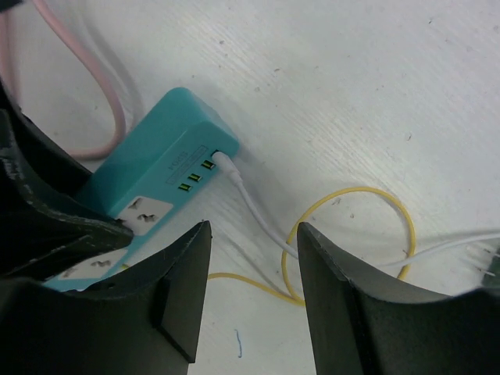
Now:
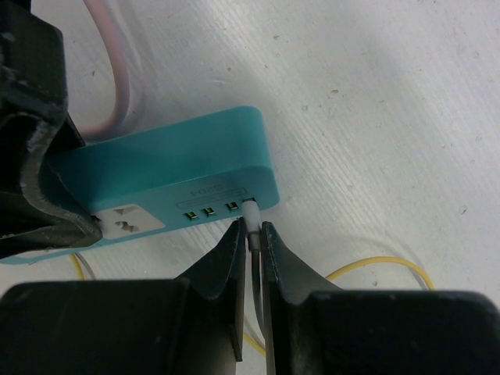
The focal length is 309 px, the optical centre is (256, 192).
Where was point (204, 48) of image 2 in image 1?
[170, 66]
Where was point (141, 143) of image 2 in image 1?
[135, 142]
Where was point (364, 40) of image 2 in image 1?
[289, 24]
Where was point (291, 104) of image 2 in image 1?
[246, 89]
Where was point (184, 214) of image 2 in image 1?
[179, 188]
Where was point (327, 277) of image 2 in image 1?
[311, 220]
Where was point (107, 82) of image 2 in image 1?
[107, 111]
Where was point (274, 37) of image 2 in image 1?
[220, 42]
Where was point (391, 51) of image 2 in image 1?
[313, 26]
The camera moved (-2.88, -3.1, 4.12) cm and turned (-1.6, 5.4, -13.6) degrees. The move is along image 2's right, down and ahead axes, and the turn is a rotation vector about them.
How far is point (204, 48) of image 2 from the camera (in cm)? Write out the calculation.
Same point in image 1: (170, 66)
Lens distortion: small
With the camera's turn undone = (170, 66) rotated by (1.6, -5.4, 13.6) degrees = (172, 31)
Disparity in x = 172 − 204 = -32 px
Pixels from centre = 172 − 256 = -84 px
Depth = (focal length × move right − pixels from centre × move ahead) ÷ disparity = (309 × (-2.88) − (-84) × 4.12) ÷ (-32) = (-889.92 − (-346.08)) ÷ (-32) = -543.84 ÷ (-32) = 17.0 cm
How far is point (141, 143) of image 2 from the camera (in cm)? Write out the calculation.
Same point in image 1: (135, 142)
Lens distortion: small
With the camera's turn undone = (135, 142) rotated by (1.6, -5.4, 13.6) degrees = (117, 99)
Disparity in y = 99 − 143 = -44 px
Pixels from centre = 99 − 192 = -93 px
Depth = (focal length × move down − pixels from centre × move ahead) ÷ disparity = (309 × (-3.1) − (-93) × 4.12) ÷ (-44) = (-957.9 − (-383.16)) ÷ (-44) = -574.74 ÷ (-44) = 13.1 cm
